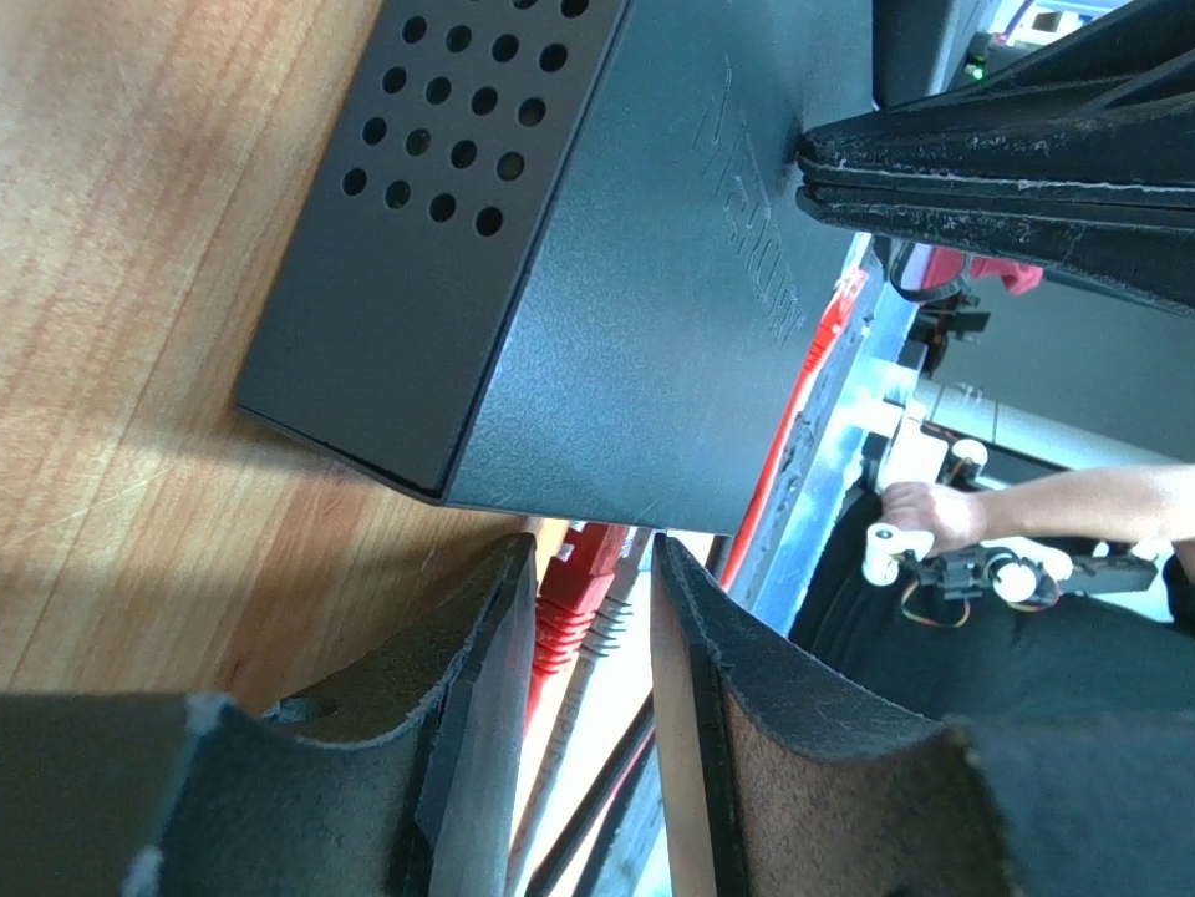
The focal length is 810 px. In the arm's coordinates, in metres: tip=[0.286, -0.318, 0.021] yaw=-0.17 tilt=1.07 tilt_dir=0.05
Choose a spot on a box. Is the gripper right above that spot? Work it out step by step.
Box: at (629, 282)
Where the gripper would land: (589, 559)
Error right in the image ≈ -0.019 m (as if seen from straight overhead; perspective puts the point's pixel right of the landing spot)
Error up in the image ≈ 0.069 m
Image right, in the arm's axes = (cos(yaw), sin(yaw)) = (cos(-0.17), sin(-0.17)) = (0.986, -0.169)
Image up, in the arm's axes = (-sin(yaw), cos(yaw)) = (0.169, 0.986)
Move = error right · image right + error up · image up = -0.019 · (0.986, -0.169) + 0.069 · (0.169, 0.986) = (-0.007, 0.071) m
Target = tip + move = (0.286, -0.318) + (-0.007, 0.071) = (0.279, -0.247) m
Distance to move = √((-0.007)² + 0.071²) = 0.071 m
Lined up (within 0.02 m)? 0.071 ≥ 0.02, so no
